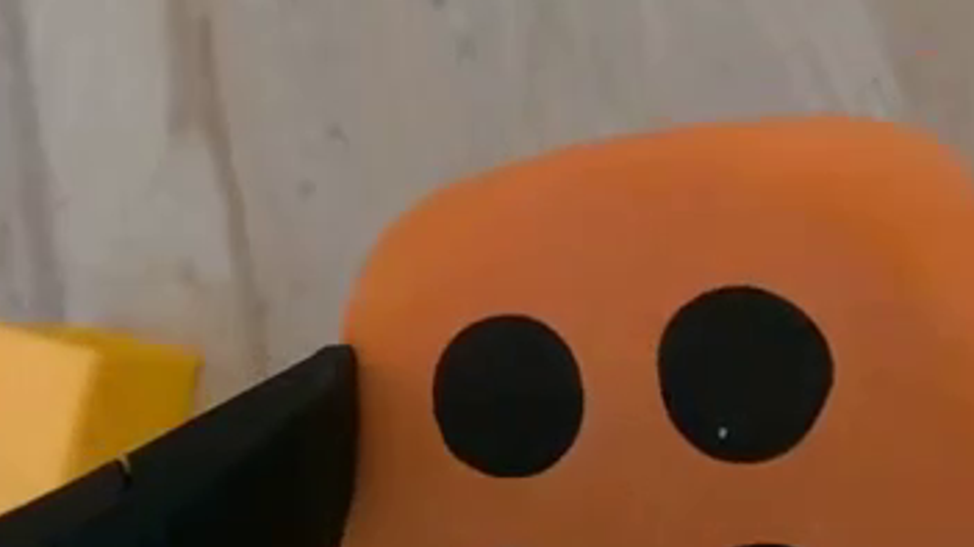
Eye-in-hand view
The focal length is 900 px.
Input: How far is the orange dotted die at pixel [703, 515] from my fingertips? In millimetres, please.
Output: 28 mm
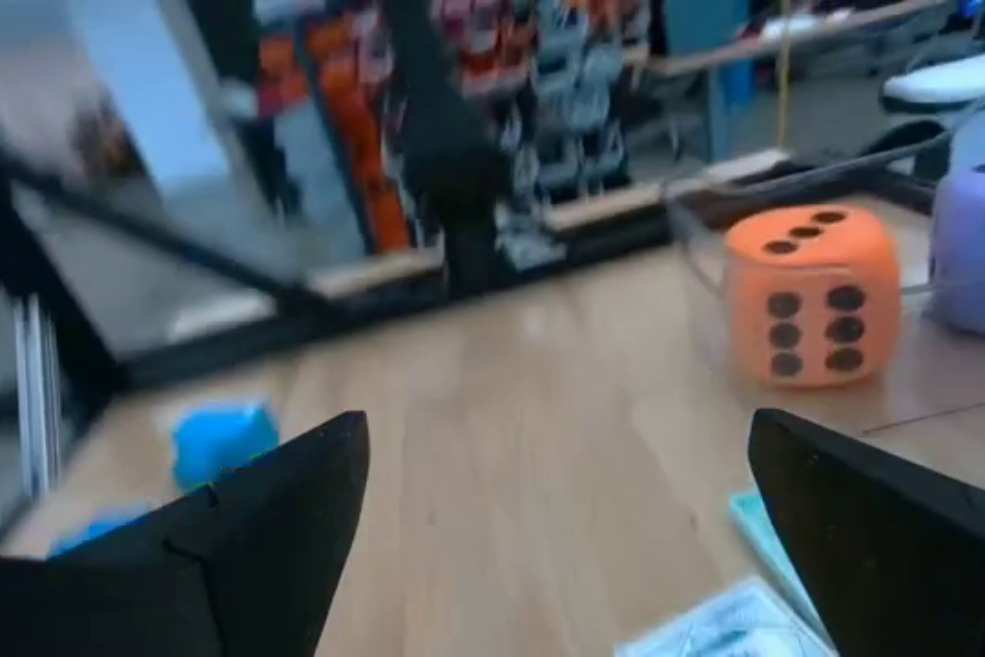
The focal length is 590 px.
Input: How far is the orange dotted die at pixel [812, 265] from my fingertips? In millimetres, please.
Output: 233 mm
